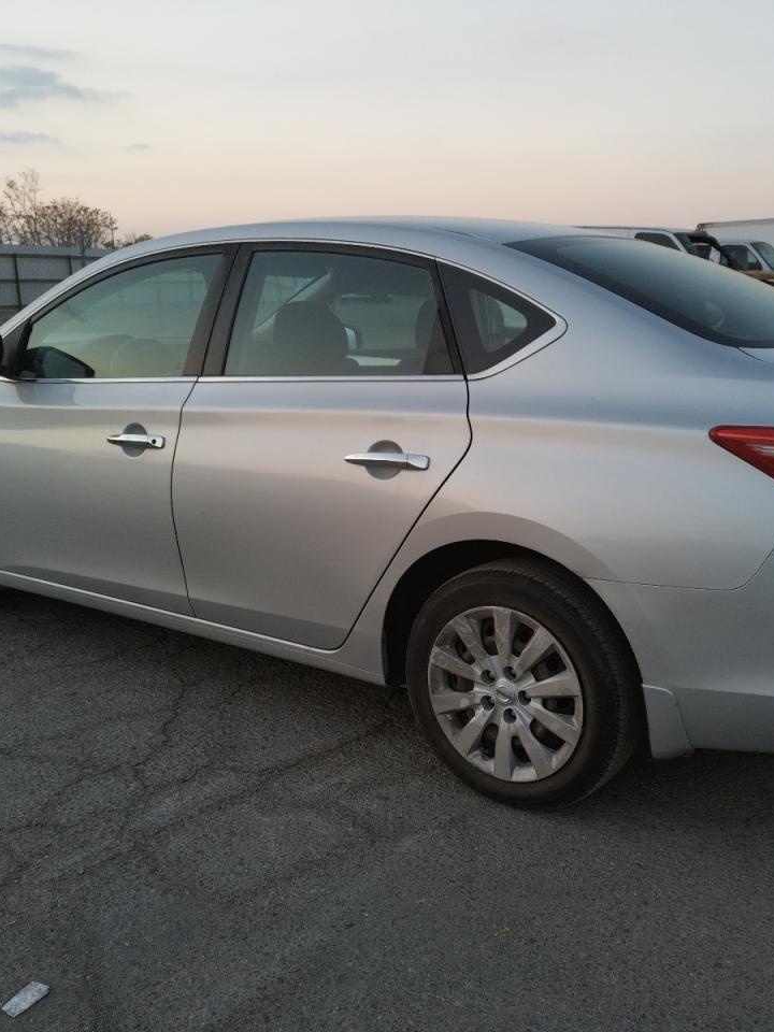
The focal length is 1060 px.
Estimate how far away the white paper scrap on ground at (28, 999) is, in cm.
223.8
